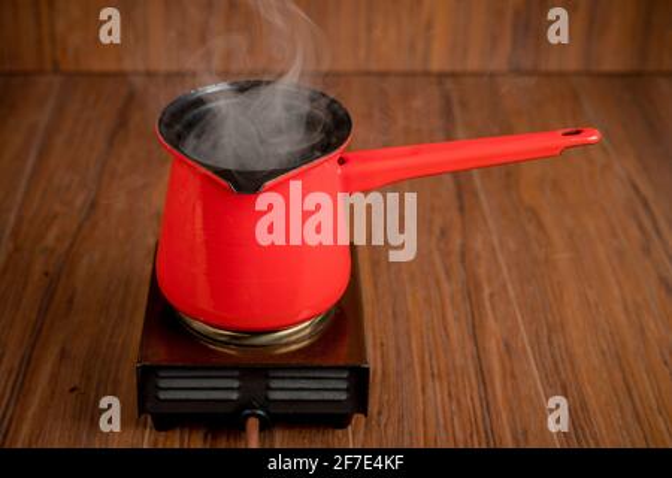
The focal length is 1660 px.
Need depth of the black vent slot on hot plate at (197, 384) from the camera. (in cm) The black vent slot on hot plate at (197, 384) sits about 80.2 cm away.
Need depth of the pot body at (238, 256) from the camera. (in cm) The pot body at (238, 256) sits about 77.6 cm away.
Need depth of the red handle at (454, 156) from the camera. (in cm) The red handle at (454, 156) sits about 79.7 cm away.
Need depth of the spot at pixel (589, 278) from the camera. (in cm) The spot at pixel (589, 278) sits about 95.4 cm away.
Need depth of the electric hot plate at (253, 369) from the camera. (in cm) The electric hot plate at (253, 369) sits about 79.7 cm away.
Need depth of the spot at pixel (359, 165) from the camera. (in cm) The spot at pixel (359, 165) sits about 79.7 cm away.
